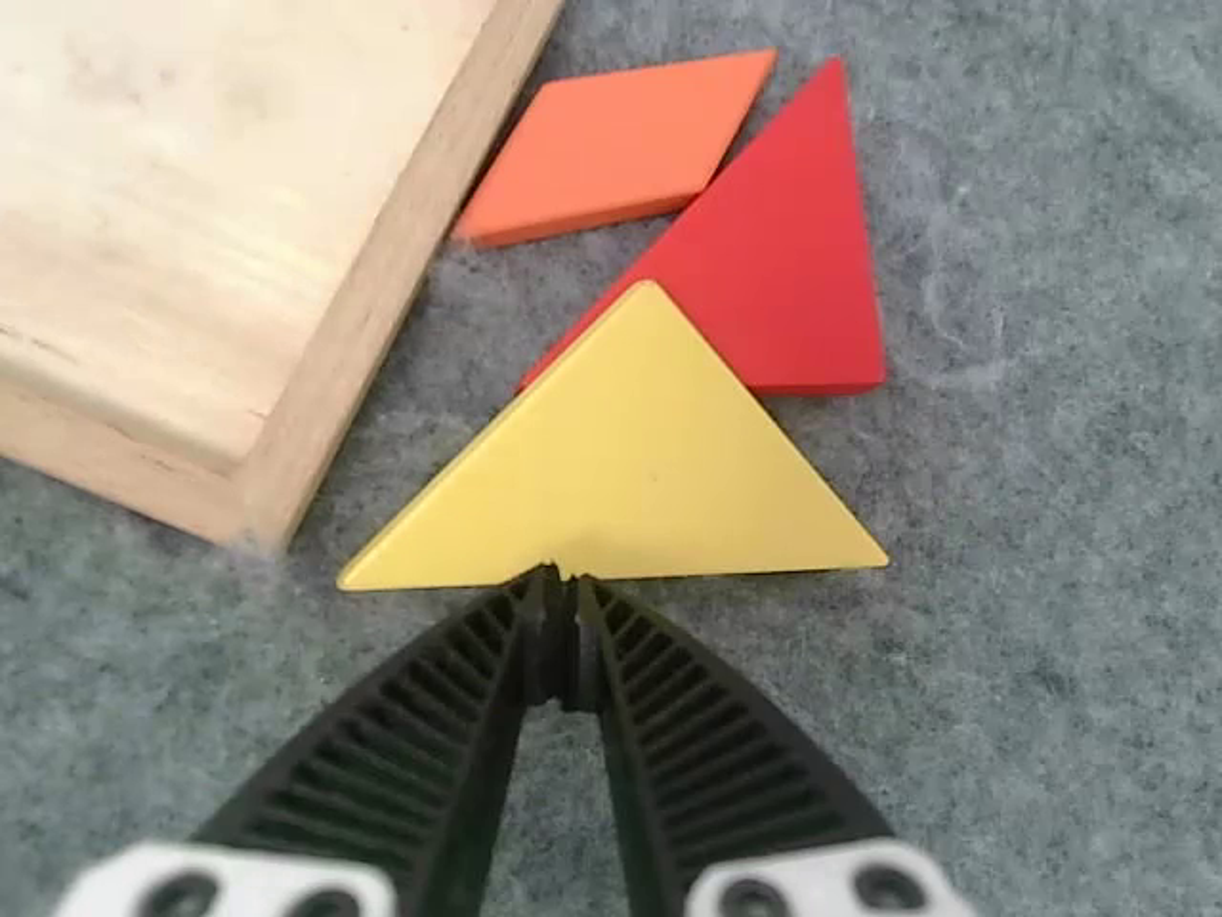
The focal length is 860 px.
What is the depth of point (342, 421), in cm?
13.4
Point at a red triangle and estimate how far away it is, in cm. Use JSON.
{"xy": [774, 258], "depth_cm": 16.0}
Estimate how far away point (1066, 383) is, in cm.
18.5
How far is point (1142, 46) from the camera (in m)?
0.209
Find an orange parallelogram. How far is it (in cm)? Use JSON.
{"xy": [615, 144], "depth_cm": 15.6}
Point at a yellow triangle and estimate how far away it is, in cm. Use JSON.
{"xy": [621, 461], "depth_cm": 14.0}
